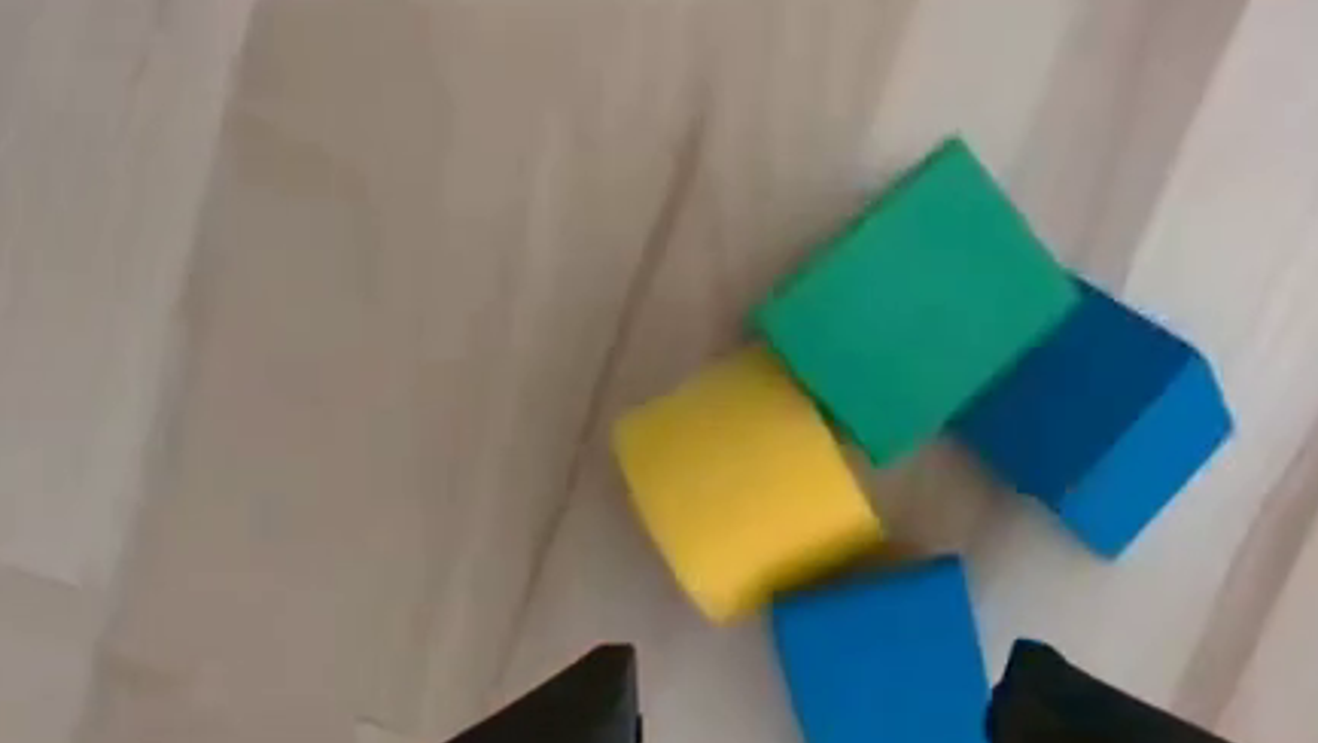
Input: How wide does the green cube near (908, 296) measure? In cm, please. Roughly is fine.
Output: about 4 cm
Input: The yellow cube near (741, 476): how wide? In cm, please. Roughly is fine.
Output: about 3 cm
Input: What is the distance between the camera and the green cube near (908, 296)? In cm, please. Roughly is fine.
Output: about 14 cm
